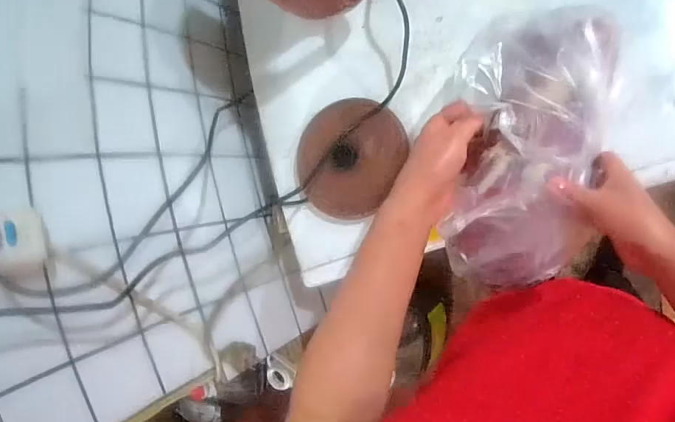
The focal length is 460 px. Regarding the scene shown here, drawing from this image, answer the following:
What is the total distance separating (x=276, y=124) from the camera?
660 mm

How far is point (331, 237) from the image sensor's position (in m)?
0.617

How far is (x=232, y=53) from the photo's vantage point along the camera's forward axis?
2.522ft

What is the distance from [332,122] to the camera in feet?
1.952

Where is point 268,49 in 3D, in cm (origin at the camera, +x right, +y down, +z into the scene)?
(-11.4, -24.2, 65.6)

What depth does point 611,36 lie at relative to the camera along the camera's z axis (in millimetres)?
390

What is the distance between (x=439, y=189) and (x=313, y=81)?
29.5 centimetres

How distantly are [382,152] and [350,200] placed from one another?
75mm

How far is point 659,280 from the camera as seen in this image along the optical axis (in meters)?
0.331

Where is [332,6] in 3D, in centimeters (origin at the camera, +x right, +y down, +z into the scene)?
(-2.3, -29.3, 61.2)

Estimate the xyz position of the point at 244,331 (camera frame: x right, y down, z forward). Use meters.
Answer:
(-0.131, 0.157, 0.596)

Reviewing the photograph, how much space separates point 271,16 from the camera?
2.136 feet

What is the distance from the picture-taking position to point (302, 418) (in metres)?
0.390

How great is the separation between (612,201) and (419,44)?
32.4 cm

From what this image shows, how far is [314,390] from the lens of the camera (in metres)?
0.391
